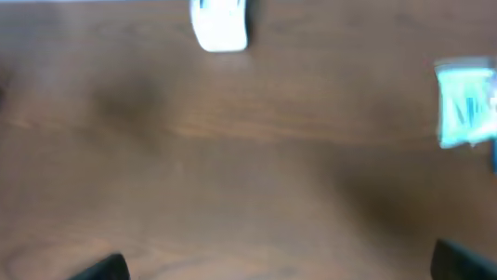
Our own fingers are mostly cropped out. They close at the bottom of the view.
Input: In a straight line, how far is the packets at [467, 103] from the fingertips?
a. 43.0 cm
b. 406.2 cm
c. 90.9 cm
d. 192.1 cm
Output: a
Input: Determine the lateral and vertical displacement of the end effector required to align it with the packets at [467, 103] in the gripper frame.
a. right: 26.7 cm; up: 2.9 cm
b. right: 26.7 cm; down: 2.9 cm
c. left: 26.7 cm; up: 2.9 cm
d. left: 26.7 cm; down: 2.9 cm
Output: b
